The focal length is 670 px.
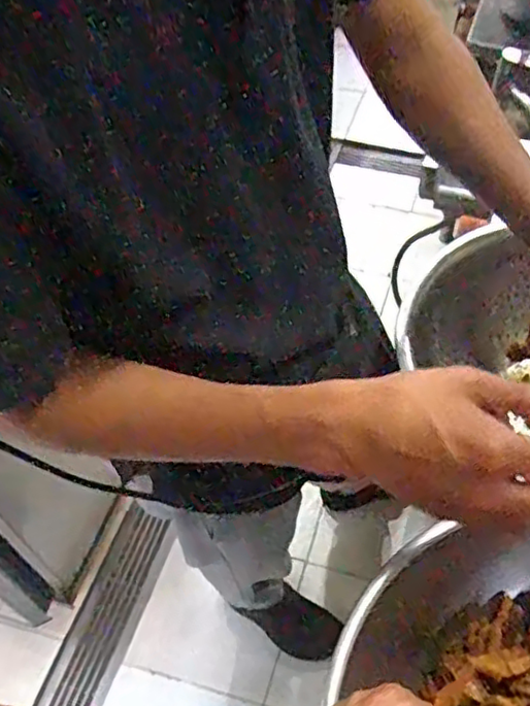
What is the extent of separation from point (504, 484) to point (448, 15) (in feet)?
7.754

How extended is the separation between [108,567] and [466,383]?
1120 mm

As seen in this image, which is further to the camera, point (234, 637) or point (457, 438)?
point (234, 637)

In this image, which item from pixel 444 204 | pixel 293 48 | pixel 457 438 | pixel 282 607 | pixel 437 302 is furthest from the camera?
pixel 282 607

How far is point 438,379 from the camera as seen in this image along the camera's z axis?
14.38 inches

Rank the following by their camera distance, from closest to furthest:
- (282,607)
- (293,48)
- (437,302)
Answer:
(293,48) < (437,302) < (282,607)

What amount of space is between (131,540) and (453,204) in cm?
87.0

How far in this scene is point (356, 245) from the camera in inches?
73.55

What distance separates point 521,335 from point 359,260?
1.181m

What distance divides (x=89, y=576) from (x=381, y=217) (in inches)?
53.81

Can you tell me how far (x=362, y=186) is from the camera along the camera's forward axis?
2176mm

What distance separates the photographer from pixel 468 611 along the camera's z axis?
47.7 cm

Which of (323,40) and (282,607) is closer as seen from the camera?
(323,40)

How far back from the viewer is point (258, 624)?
52.91 inches

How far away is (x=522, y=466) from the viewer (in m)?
0.346

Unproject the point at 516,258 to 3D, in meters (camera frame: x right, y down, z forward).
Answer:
(0.261, -0.098, 0.674)

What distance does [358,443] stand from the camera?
1.233 feet

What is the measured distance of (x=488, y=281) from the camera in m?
0.688

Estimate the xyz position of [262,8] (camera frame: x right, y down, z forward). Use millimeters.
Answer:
(0, -208, 417)

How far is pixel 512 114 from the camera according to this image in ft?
3.586

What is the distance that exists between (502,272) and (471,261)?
0.117 ft

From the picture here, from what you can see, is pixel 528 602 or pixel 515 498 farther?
pixel 528 602

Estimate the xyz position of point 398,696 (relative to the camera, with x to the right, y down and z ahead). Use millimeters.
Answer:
(60, 154, 288)
